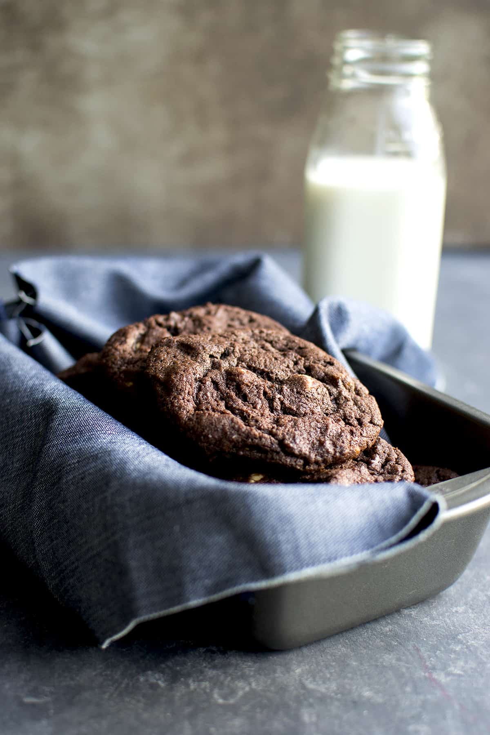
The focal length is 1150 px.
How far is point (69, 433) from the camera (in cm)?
38.6
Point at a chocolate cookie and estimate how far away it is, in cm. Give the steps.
Location: (263, 397)
Edge pixels: (146, 367), (380, 428)
Apparent size = sqrt((380 - 146)^2 + (428 - 367)^2) = 242 px
True size ≈ 8.2 cm
Distance = focal length * true size / apparent size = 1150 * 8.2 / 242 = 39.0 cm
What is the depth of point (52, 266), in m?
0.549
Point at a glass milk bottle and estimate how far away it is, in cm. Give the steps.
Location: (376, 181)
Edge pixels: (374, 33), (380, 306)
Apparent size = sqrt((380 - 374)^2 + (306 - 33)^2) = 273 px
True size ≈ 13.5 cm
Distance = focal length * true size / apparent size = 1150 * 13.5 / 273 = 56.9 cm
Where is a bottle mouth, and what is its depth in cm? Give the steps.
Location: (378, 59)
Edge pixels: (332, 58), (430, 59)
Apparent size = sqrt((430 - 332)^2 + (59 - 58)^2) = 98 px
True size ≈ 4.8 cm
Distance = focal length * true size / apparent size = 1150 * 4.8 / 98 = 56.3 cm
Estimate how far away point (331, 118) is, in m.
0.584
